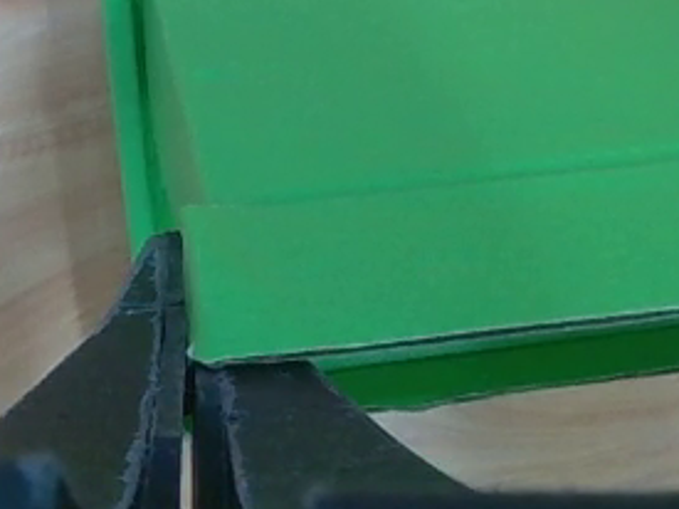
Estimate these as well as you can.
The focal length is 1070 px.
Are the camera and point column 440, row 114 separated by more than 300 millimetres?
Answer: no
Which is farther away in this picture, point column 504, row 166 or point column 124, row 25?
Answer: point column 124, row 25
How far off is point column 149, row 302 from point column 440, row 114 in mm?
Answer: 44 millimetres
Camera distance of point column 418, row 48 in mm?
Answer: 149 millimetres
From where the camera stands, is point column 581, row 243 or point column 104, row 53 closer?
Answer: point column 581, row 243
